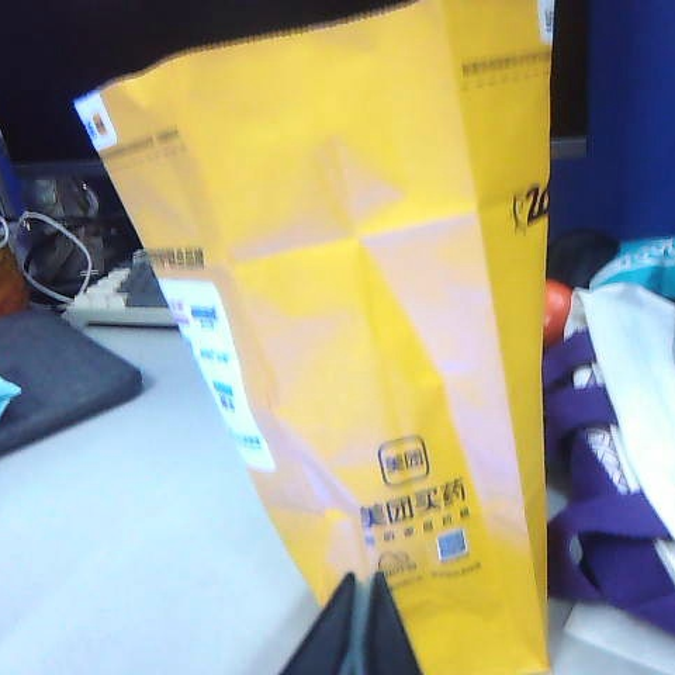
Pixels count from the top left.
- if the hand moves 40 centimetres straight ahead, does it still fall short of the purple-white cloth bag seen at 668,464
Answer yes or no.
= No.
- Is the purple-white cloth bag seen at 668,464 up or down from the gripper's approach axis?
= Down.
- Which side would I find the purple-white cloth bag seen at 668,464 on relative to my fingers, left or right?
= right
